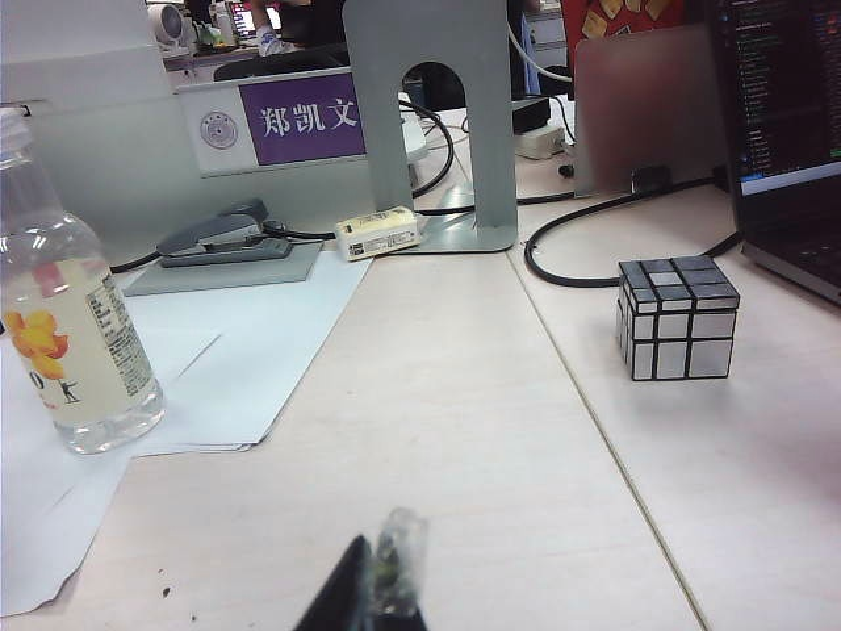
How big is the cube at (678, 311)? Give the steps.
Actual span ≈ 7.9 cm
Endpoints: (678, 258), (678, 379)
Apparent span = 379 − 258 = 121 px
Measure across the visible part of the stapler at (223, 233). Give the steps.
Actual span ≈ 4.9 cm
Endpoints: (221, 214), (226, 262)
Apparent span = √((226 − 221)² + (262 − 214)²) = 48 px
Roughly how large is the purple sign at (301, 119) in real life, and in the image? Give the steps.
Actual span ≈ 10.9 cm
Endpoints: (249, 126), (357, 113)
Apparent span = √((357 − 249)² + (126 − 113)²) = 109 px
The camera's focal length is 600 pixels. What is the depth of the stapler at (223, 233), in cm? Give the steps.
Depth = focal length × actual span / apparent span = 600 × 4.9 / 48 = 61.2 cm
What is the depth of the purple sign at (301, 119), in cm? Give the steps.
Depth = focal length × actual span / apparent span = 600 × 10.9 / 109 = 60.0 cm
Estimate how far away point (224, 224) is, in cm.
61.0
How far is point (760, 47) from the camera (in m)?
0.47
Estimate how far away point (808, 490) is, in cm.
28.9
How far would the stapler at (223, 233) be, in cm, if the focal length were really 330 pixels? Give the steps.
Depth = focal length × actual span / apparent span = 330 × 4.9 / 48 = 33.7 cm
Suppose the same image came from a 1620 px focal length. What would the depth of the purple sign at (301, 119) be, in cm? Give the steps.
Depth = focal length × actual span / apparent span = 1620 × 10.9 / 109 = 162.0 cm
